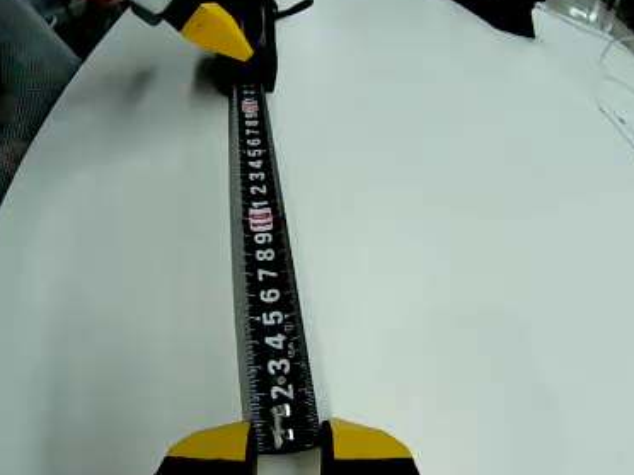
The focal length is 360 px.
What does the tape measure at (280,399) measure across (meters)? 0.024 meters.
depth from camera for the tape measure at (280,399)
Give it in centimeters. 11.6 centimeters.
